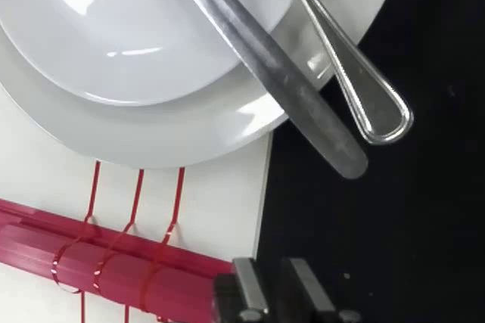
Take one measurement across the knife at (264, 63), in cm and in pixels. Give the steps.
Real size ≈ 1.5 cm
Edge pixels: (252, 74), (282, 49)
Size in the image = sqrt((282 - 252)^2 + (74 - 49)^2) = 39 px
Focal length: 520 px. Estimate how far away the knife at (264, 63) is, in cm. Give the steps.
Distance from the camera = focal length * real size / size in the image = 520 * 1.5 / 39 = 20.0 cm
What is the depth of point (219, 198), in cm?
27.2
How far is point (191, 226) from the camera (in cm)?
28.3
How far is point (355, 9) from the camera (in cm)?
20.1
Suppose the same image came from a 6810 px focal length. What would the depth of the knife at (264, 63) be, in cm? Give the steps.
Distance from the camera = focal length * real size / size in the image = 6810 * 1.5 / 39 = 261.9 cm
